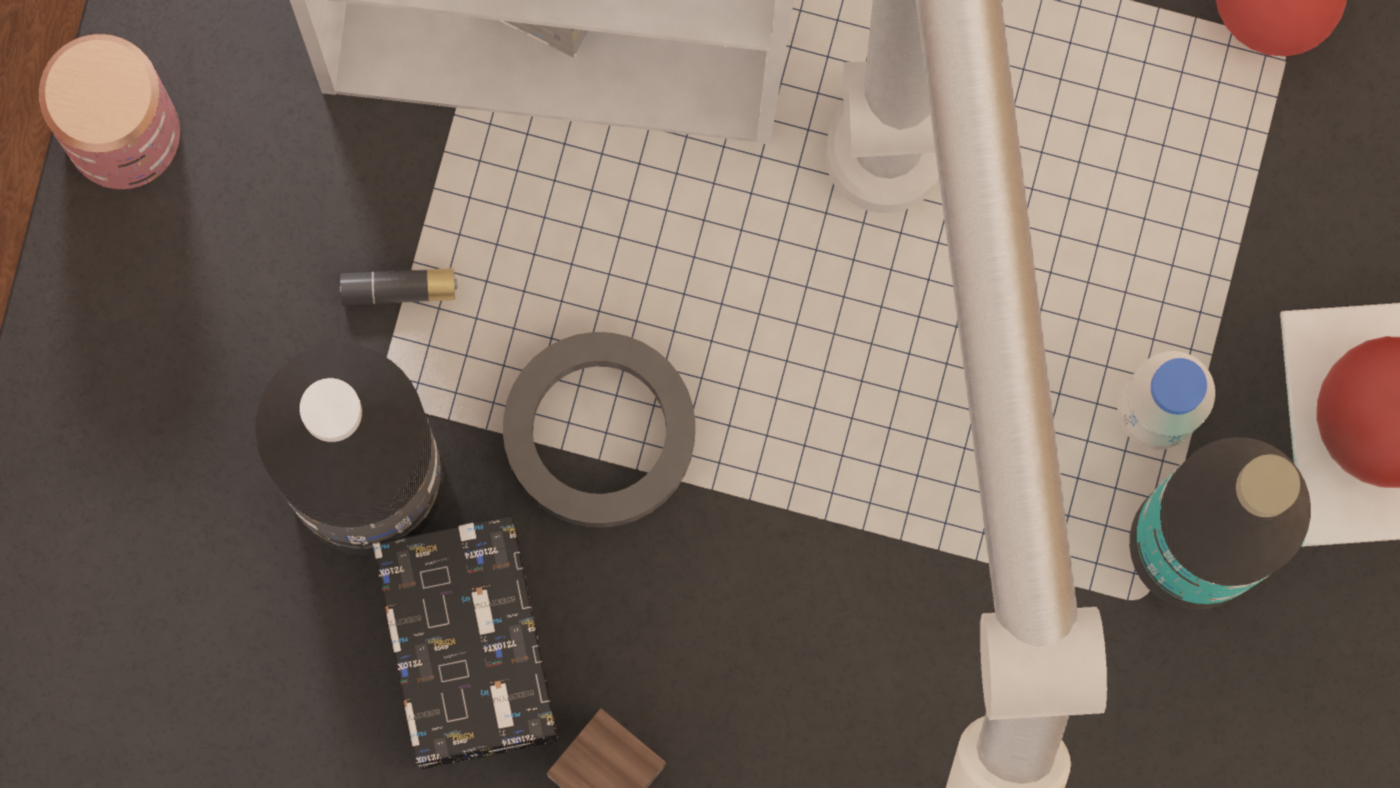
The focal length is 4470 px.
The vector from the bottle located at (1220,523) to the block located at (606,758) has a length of 38 cm.
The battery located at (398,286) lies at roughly 254 cm from the camera.
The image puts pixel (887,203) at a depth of 254 cm.
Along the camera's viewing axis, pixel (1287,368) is 249 cm out.
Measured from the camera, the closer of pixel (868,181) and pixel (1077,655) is pixel (1077,655).
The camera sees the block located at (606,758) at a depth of 248 cm.
